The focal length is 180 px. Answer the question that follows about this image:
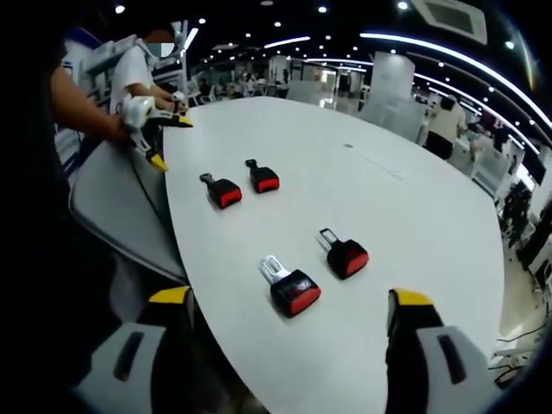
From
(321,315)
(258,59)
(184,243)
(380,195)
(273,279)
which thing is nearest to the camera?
(321,315)

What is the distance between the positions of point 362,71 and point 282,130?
5.438 meters

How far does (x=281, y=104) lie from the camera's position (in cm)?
130.7

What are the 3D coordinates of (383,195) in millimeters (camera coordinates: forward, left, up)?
(403, -252, 40)

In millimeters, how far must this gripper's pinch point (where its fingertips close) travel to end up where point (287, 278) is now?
94

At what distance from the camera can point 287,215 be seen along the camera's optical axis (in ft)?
1.113

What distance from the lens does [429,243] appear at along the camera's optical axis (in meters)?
0.287

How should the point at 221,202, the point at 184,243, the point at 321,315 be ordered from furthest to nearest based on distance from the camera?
the point at 221,202 → the point at 184,243 → the point at 321,315

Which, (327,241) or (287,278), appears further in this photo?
(327,241)

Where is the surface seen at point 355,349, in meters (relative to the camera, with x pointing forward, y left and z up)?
(0.163, -0.091, -0.170)

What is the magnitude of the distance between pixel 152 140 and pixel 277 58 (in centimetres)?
566.2

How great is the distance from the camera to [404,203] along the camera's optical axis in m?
0.386

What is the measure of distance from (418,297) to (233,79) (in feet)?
18.941

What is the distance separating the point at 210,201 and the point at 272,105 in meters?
1.202

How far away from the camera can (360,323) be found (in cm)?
19.1

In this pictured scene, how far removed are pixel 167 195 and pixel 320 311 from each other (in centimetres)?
40.3

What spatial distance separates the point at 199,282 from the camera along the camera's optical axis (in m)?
0.228

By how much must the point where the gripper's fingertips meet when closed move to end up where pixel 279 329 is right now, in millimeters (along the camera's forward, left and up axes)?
(63, 6, -81)

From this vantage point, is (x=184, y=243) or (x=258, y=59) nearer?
(x=184, y=243)

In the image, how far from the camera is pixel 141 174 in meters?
0.358

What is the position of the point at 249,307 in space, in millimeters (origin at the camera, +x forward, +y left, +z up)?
(208, 41, -123)

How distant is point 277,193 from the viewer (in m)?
0.388

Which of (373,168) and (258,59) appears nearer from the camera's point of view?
(373,168)

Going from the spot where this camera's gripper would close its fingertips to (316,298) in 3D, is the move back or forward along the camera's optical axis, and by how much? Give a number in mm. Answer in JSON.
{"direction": "forward", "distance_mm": 85}

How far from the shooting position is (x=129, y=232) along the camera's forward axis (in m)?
0.206

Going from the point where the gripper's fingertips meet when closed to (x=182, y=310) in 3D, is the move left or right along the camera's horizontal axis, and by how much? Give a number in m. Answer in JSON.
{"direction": "left", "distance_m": 0.057}

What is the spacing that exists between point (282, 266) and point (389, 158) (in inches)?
23.76
